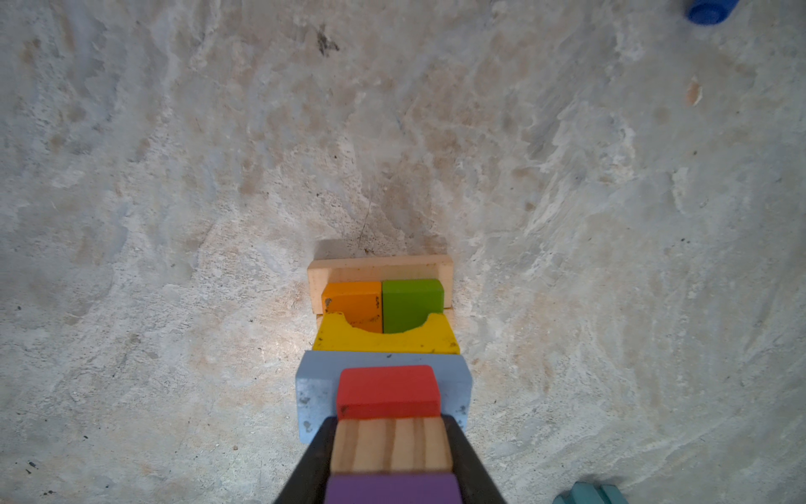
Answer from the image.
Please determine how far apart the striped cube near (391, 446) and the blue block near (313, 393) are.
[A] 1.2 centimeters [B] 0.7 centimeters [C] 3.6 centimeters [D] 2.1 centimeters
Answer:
[C]
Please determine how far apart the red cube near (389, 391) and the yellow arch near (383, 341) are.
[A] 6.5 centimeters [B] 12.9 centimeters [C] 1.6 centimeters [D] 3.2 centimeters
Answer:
[D]
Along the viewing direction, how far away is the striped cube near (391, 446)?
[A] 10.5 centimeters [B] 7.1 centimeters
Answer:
[B]
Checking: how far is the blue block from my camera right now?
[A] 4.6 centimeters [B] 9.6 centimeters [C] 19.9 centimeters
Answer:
[B]
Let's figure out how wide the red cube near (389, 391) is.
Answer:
1.5 centimeters
